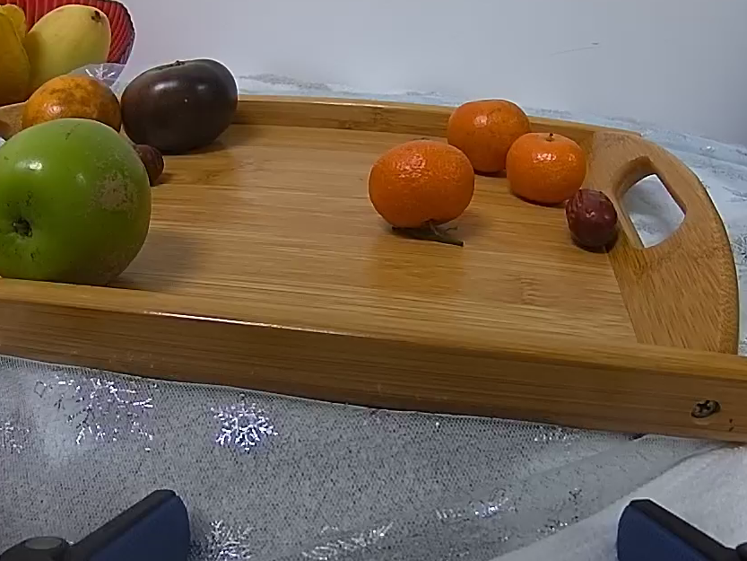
the green apple distance from viewpoint:
18 centimeters
the smaller tangerine at 542,162/the wooden tray farther from lens:
the smaller tangerine
the green apple at 65,195 → the smaller tangerine at 542,162 length:
20 centimeters
